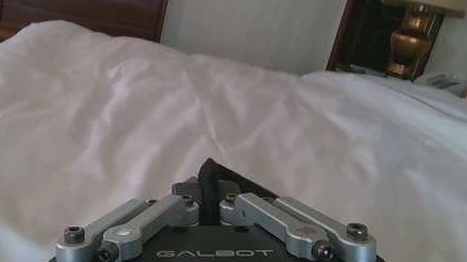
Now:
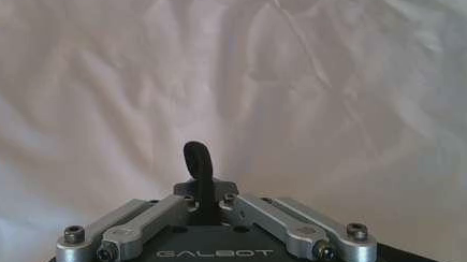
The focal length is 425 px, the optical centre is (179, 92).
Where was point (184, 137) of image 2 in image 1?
out of view
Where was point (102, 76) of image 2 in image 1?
[5, 249]
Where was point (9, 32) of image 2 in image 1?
out of view
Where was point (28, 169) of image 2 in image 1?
out of view
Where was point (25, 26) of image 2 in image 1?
out of view
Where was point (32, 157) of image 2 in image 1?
out of view
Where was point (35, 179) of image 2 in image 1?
out of view
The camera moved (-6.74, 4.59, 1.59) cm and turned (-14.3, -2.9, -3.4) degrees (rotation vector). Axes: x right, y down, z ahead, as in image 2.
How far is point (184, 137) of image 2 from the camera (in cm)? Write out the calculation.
In image 1: out of view, so can't triangulate
Depth by eye ≈ 32.5 cm
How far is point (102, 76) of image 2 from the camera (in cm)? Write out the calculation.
In image 1: (5, 249)
Lens distortion: small
Without the rotation = (5, 249) rotated by (14.3, 2.9, 3.4) degrees = (33, 126)
Disparity in x = 33 − 102 = -69 px
Pixels from centre = 33 − 179 = -146 px
Depth = (focal length × move right − pixels from centre × move ahead) ÷ disparity = (425 × (-6.74) − (-146) × 1.59) ÷ (-69) = (-2864.5 − (-232.14)) ÷ (-69) = -2632.36 ÷ (-69) = 38.2 cm
